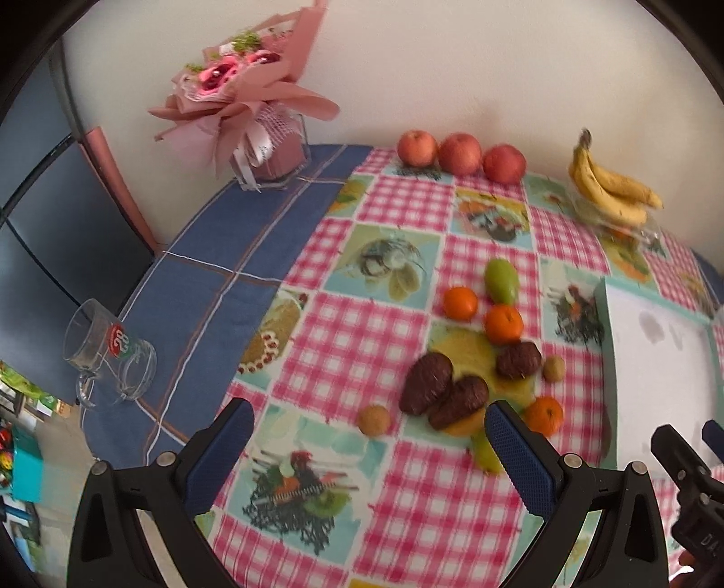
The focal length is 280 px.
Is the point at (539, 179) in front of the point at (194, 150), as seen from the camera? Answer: No
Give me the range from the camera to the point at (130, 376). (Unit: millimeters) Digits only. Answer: 239
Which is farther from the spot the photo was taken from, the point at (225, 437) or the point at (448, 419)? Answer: point at (448, 419)
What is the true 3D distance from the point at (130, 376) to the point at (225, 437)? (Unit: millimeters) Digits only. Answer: 286
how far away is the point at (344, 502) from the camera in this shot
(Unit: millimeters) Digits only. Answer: 187
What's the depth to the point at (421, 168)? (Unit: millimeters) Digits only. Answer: 429
